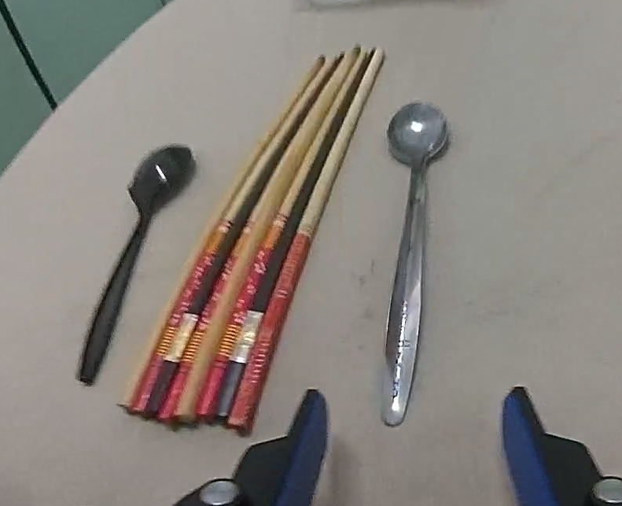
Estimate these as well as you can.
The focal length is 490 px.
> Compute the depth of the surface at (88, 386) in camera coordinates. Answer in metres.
roughly 0.182 metres
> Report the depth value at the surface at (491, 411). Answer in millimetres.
roughly 129 millimetres
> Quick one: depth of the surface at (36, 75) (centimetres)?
roughly 127.6 centimetres
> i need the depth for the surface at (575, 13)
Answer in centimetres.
roughly 28.0 centimetres
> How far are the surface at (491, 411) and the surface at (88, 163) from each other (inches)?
roughly 11.7 inches
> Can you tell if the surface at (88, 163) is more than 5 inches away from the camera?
yes
